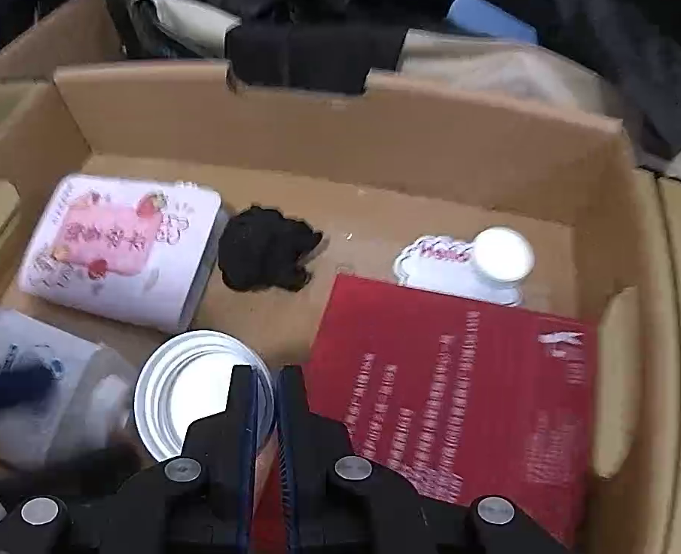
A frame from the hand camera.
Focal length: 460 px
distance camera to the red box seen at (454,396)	147mm
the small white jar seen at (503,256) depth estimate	208mm
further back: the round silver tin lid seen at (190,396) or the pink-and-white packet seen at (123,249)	the pink-and-white packet
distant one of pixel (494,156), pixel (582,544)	pixel (494,156)
